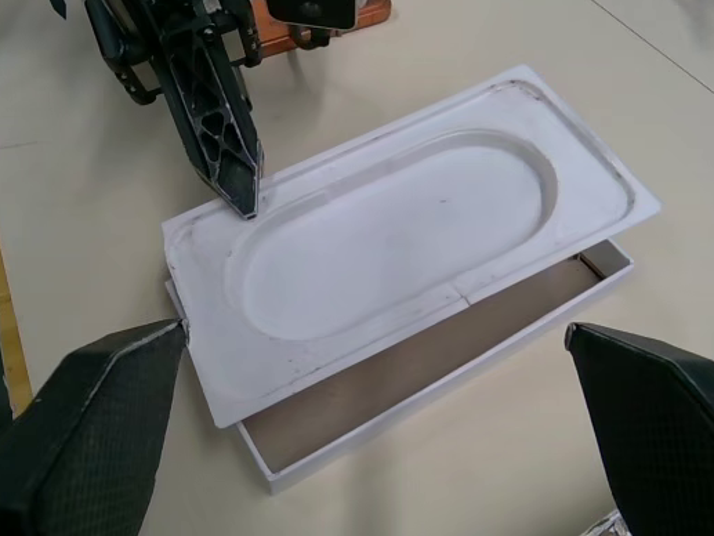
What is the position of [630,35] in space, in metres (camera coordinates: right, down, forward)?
(0.181, -0.154, 0.369)

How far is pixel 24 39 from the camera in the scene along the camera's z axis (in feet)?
1.19

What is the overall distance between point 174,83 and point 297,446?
5.69 inches

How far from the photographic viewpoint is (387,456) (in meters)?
0.20

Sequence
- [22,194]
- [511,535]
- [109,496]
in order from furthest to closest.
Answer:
1. [22,194]
2. [511,535]
3. [109,496]

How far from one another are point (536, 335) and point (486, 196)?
0.192ft

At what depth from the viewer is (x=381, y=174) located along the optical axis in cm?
22.7

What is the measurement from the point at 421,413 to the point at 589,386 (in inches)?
4.54

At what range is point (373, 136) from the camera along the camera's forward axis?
23.0 cm

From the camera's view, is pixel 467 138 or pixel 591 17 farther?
pixel 591 17

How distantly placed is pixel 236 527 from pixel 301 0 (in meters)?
0.20

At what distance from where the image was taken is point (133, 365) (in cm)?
7.4

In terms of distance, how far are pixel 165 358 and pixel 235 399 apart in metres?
0.10

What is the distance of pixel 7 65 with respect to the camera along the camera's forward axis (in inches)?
13.62

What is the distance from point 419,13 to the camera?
0.38 m

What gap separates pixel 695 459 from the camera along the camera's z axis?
2.61 inches

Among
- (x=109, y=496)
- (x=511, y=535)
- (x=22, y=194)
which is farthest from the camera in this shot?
(x=22, y=194)

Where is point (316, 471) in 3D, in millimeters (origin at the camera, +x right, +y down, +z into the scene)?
(-15, 74, 195)

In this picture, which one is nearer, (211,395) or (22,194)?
(211,395)

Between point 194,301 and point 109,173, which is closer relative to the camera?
point 194,301

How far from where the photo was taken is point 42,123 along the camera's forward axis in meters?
0.31

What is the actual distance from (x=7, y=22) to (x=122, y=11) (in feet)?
0.79

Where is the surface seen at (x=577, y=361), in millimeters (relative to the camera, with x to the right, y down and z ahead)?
(41, 17, 102)
